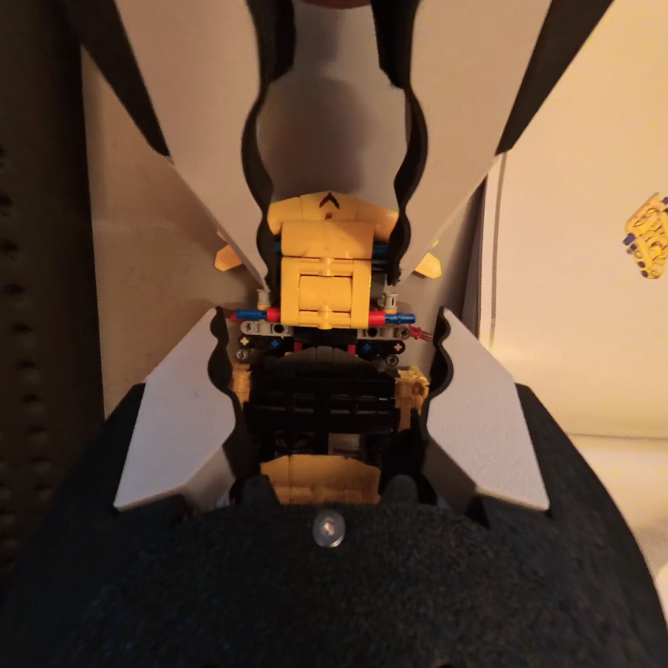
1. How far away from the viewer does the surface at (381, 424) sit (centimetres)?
14.2 cm
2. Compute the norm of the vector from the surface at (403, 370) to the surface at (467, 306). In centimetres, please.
5.2 cm
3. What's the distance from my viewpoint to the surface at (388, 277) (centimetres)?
12.6 cm
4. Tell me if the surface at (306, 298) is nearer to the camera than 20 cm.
Yes
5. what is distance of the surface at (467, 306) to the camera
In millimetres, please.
161 mm
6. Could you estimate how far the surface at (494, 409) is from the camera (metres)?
0.077 m
